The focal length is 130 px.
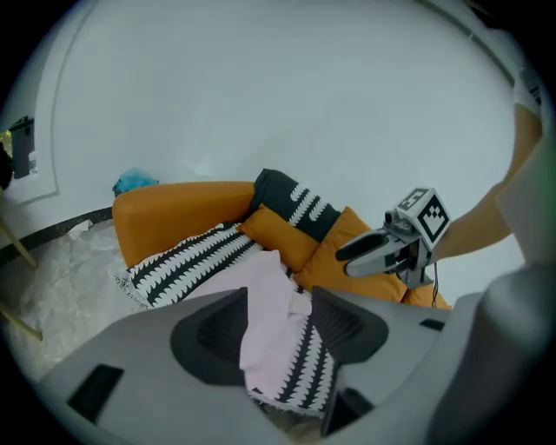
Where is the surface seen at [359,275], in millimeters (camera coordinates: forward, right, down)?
(163, 116, 76)

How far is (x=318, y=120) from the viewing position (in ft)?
1.872

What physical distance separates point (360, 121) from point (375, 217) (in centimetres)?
51.3

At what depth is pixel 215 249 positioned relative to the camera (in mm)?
423

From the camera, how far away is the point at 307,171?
66.2 cm

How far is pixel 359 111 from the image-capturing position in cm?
48.8

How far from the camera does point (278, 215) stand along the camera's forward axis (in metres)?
0.648

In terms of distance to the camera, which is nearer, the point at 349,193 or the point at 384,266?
the point at 384,266

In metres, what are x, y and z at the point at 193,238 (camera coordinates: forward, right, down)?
(0.411, -0.298, 0.058)

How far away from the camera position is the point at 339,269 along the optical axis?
44.0cm

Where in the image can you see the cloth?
[269, 305]

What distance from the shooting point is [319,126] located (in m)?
0.581

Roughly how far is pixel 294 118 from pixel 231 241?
0.702 metres

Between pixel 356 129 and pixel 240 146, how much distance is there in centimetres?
67.4

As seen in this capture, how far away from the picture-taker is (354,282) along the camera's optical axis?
1.363ft

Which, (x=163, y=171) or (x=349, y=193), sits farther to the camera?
(x=163, y=171)

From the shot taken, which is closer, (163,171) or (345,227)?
(345,227)

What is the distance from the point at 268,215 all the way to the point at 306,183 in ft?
0.912
